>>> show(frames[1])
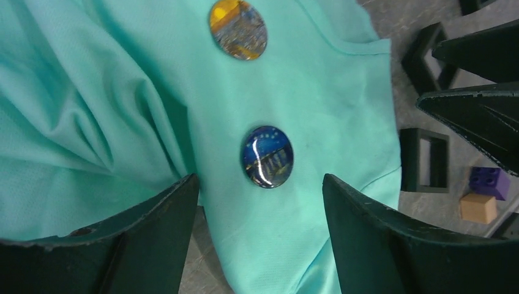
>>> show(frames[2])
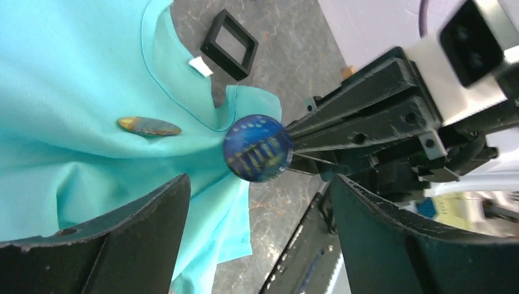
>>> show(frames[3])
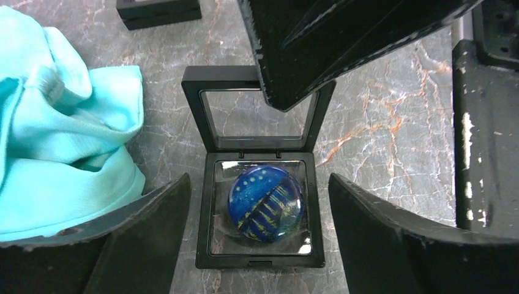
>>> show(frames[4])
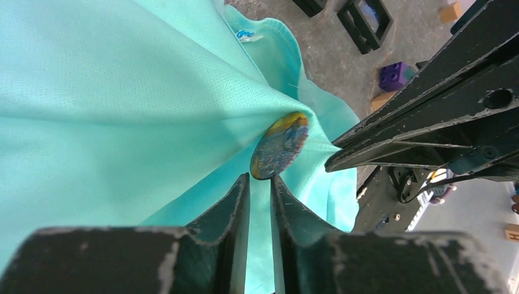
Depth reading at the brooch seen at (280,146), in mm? Approximately 141mm.
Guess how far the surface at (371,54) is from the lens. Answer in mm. Approximately 383mm.
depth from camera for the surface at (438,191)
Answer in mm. Approximately 466mm.
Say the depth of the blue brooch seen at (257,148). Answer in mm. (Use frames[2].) Approximately 169mm.
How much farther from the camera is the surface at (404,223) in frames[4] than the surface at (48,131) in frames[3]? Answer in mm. 277mm.
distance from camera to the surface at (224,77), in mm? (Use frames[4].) Approximately 139mm.
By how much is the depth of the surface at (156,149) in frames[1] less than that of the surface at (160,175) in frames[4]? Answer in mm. 61mm.
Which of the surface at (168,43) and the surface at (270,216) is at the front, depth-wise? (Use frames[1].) The surface at (168,43).
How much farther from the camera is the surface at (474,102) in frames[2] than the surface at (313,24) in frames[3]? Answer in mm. 82mm.
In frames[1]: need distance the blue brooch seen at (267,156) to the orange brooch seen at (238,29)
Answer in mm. Approximately 89mm.
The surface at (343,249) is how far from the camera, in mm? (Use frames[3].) Approximately 126mm.
